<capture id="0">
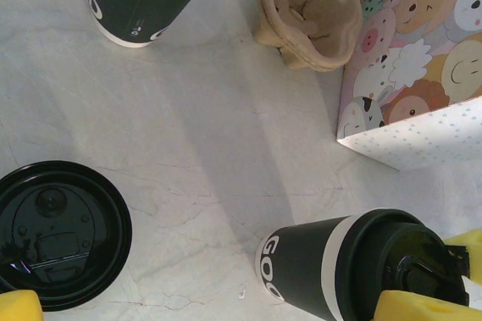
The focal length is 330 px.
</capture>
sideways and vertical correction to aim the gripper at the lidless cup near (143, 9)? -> 4 cm left, 8 cm up
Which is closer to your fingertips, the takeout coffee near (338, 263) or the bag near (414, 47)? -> the takeout coffee
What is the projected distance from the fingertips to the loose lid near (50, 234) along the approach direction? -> 11 cm
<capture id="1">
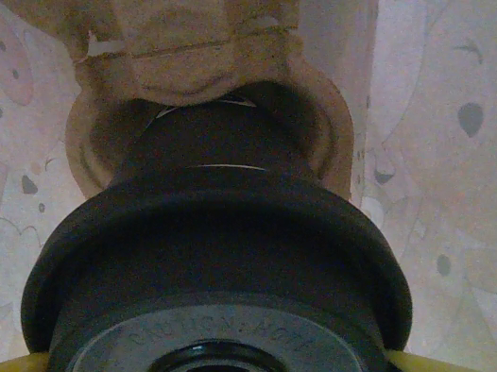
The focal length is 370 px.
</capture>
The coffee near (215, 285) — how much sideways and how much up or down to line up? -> 0 cm left, 4 cm up
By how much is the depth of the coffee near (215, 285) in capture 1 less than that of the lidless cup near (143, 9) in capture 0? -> 16 cm
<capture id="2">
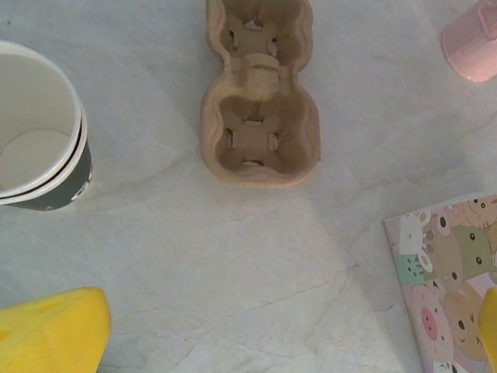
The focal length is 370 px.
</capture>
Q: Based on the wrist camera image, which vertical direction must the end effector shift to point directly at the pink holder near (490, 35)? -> up
